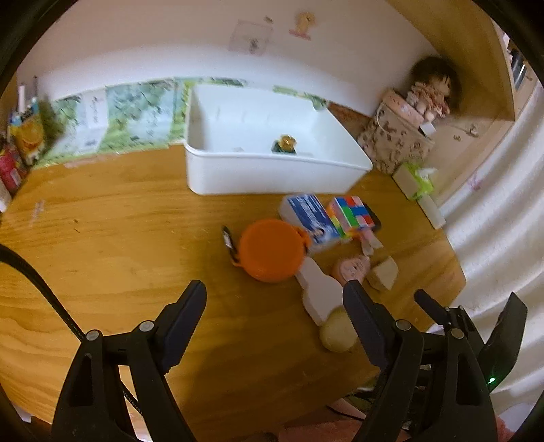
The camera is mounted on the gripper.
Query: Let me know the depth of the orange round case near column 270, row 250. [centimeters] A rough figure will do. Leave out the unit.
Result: 23
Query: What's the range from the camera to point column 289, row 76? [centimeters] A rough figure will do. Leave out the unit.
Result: 37
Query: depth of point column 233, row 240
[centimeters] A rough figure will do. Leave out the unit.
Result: 27
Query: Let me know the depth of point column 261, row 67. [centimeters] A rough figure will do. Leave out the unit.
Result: 34
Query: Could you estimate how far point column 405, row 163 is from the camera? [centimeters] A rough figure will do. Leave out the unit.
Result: 50
